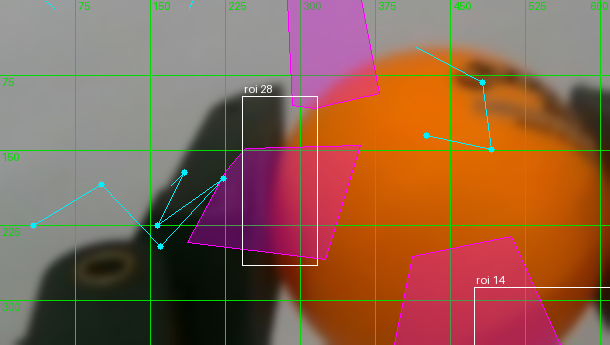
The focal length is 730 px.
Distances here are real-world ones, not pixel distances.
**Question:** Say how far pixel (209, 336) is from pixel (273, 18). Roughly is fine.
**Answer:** ~0.19 metres

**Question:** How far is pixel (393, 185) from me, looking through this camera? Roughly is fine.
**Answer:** Close to 0.08 metres.

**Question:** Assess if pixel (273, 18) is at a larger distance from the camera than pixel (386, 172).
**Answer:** Yes.

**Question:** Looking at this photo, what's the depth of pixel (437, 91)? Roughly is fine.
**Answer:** It's roughly 0.09 metres from the lens.

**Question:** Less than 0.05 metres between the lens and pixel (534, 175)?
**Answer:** No.

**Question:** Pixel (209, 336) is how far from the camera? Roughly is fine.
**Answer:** Estimated at 0.08 metres.

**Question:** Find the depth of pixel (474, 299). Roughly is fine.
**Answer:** 0.08 metres from the camera.

